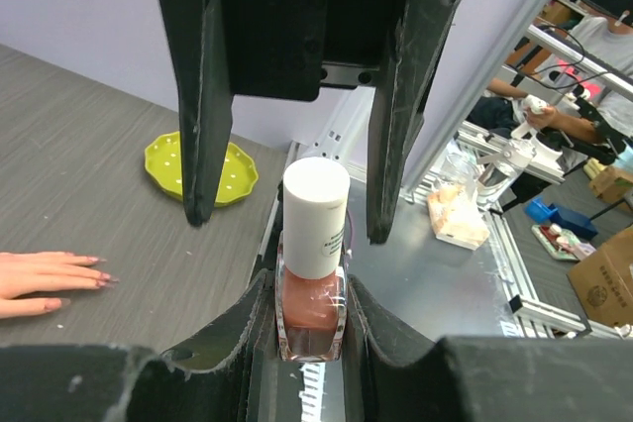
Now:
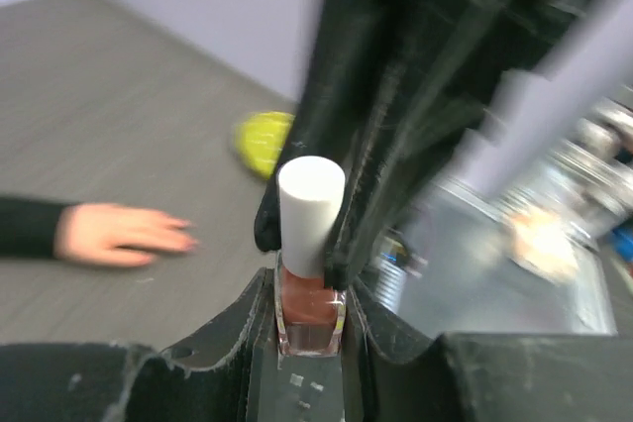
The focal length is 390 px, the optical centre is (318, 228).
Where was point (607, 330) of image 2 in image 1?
[523, 283]
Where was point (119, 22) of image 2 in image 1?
out of view
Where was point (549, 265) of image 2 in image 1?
[464, 234]
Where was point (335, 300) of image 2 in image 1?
moved
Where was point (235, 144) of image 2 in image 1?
[142, 167]
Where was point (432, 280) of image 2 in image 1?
[361, 268]
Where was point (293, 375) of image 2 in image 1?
hidden
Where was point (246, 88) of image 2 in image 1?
[142, 111]
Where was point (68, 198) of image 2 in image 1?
out of view
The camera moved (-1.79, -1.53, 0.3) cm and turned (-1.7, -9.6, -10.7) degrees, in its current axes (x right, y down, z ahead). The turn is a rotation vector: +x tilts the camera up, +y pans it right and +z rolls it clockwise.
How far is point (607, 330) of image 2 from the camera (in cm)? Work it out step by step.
Same point in image 1: (523, 283)
Lens distortion: small
Without the rotation = (523, 283) rotated by (1.7, 9.6, 10.7) degrees = (599, 324)
Shift in x = 599 - 607 = -8 px, too small to triangulate
Depth ≈ 77.1 cm
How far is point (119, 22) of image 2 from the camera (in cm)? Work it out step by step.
Same point in image 1: out of view, so can't triangulate
Depth ≈ 76.6 cm
